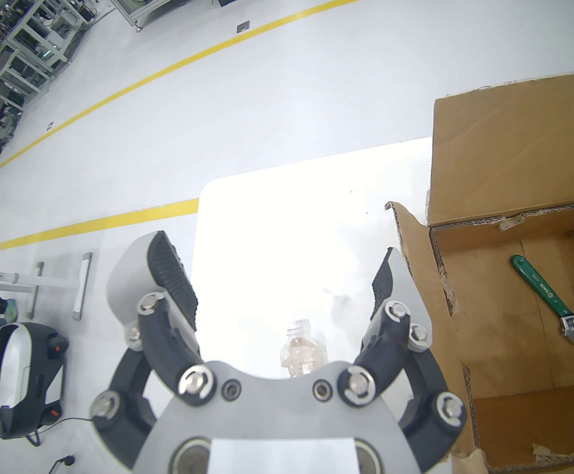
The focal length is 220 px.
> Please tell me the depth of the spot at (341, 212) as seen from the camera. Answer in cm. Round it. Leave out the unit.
42
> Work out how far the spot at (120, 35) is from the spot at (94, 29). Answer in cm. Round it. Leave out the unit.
114
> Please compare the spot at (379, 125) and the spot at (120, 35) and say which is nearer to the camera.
spot at (379, 125)
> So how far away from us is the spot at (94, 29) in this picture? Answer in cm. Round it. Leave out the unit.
287
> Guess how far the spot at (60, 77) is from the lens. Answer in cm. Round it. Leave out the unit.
276
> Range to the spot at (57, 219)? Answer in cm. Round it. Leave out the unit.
181
